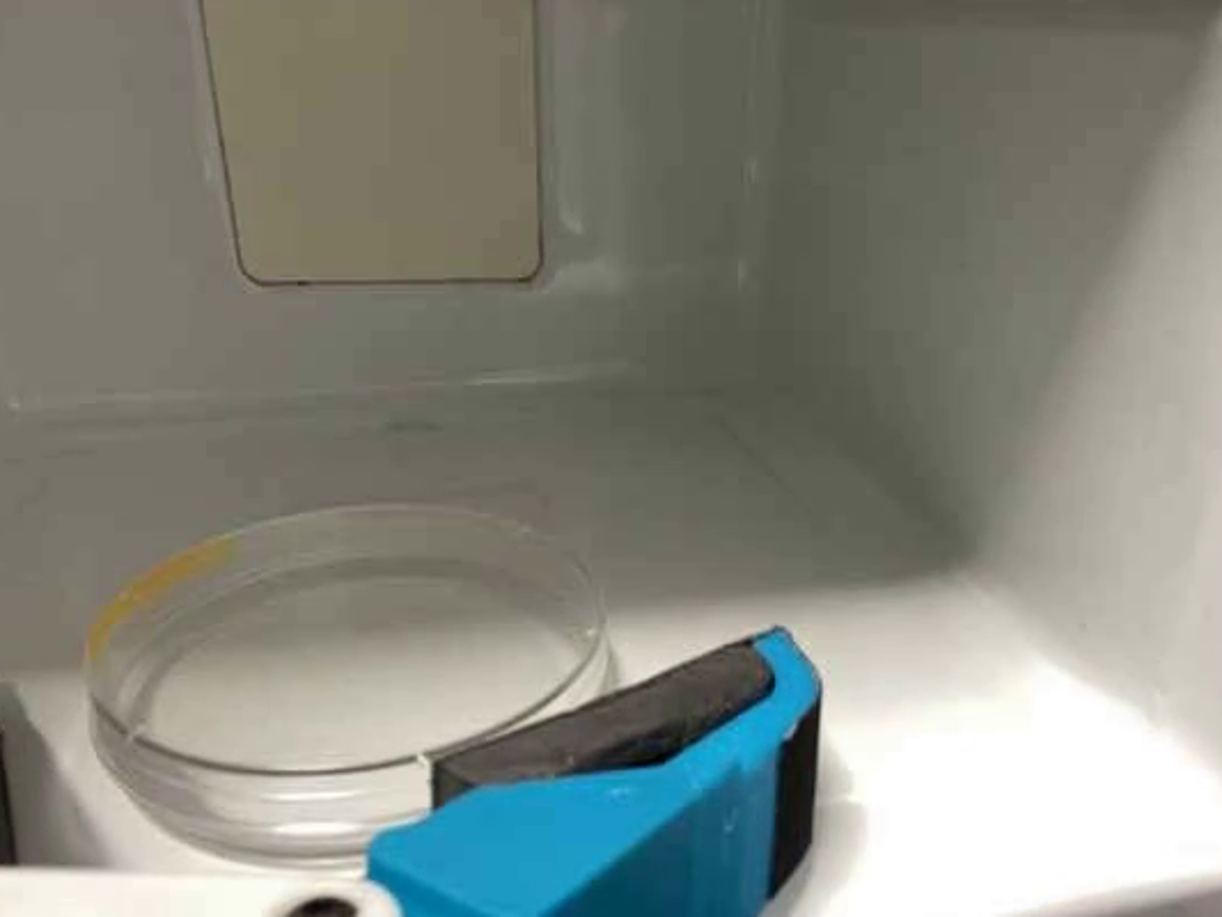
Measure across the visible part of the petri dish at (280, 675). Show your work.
Real size ≈ 10.6 cm
Opposite edges: (134, 799), (521, 528)
Size in the image = √((521 - 134)² + (799 - 528)²) = 472 px
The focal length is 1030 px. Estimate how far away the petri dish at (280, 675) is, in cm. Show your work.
Distance = focal length × real size / size in the image = 1030 × 10.6 / 472 = 23.1 cm
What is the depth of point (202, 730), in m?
0.203
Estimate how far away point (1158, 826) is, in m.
0.190
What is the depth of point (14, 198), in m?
0.329
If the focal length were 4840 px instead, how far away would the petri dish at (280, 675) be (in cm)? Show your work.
Distance = focal length × real size / size in the image = 4840 × 10.6 / 472 = 108.7 cm
